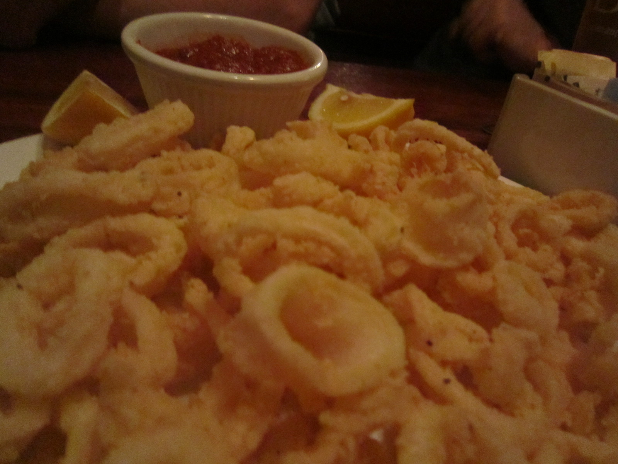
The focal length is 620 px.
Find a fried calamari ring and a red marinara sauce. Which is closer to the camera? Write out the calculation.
Fried calamari ring: pixel (286, 239), depth: about 16.3 cm
Red marinara sauce: pixel (236, 56), depth: about 26.6 cm
Depths: 16.3 < 26.6
Closer to the camera: fried calamari ring
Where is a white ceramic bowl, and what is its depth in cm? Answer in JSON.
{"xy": [214, 85], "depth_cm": 24.1}
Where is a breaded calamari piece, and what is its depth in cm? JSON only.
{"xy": [123, 141], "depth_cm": 19.9}
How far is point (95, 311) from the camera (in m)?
0.160
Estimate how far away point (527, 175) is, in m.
0.301
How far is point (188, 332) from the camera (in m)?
0.170
